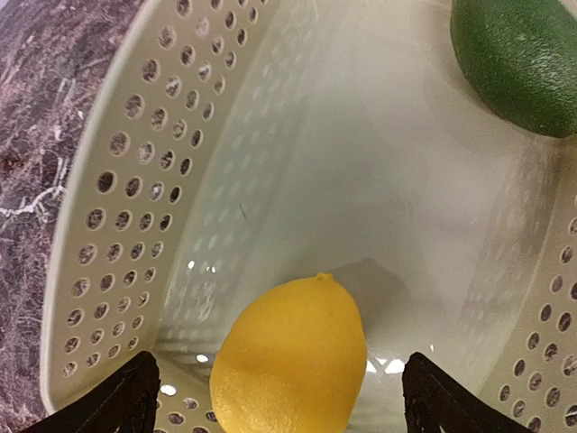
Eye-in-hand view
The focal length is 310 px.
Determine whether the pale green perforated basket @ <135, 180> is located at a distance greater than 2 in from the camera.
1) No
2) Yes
2) Yes
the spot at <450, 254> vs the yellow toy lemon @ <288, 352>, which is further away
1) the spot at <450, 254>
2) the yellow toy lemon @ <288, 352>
1) the spot at <450, 254>
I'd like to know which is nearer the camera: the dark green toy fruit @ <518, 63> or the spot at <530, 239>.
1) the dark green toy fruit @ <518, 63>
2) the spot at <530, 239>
1) the dark green toy fruit @ <518, 63>
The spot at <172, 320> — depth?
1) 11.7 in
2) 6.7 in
2) 6.7 in
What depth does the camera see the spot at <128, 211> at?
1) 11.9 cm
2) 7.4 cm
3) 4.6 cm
1) 11.9 cm
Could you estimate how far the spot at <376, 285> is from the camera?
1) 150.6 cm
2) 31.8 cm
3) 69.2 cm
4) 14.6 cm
4) 14.6 cm
